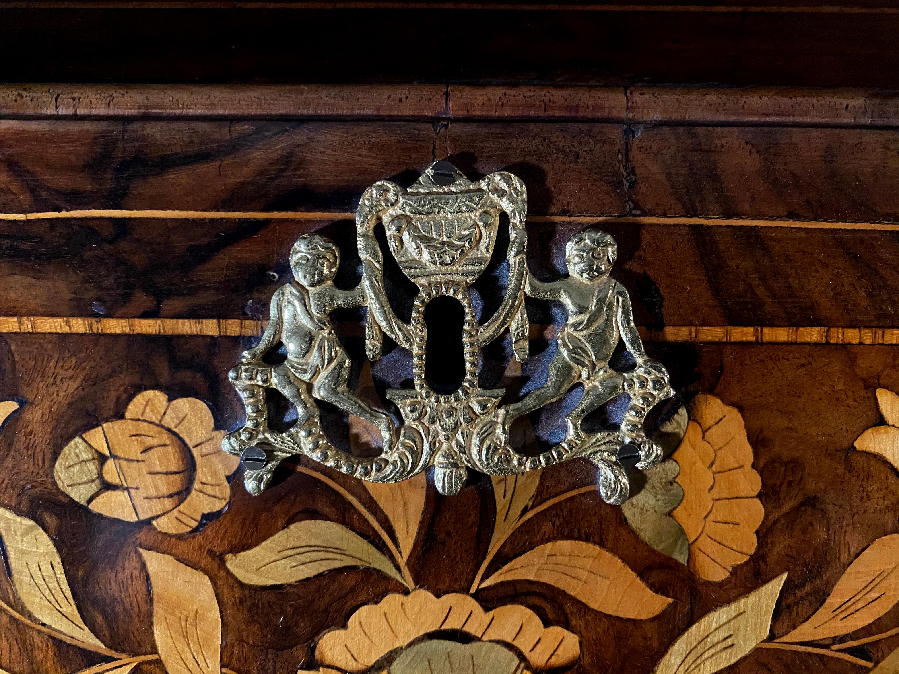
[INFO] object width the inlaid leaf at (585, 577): 1.0 cm
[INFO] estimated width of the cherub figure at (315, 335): 2.3 cm
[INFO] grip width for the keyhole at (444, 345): 0.7 cm
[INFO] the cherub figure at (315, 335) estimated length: 4.0 cm
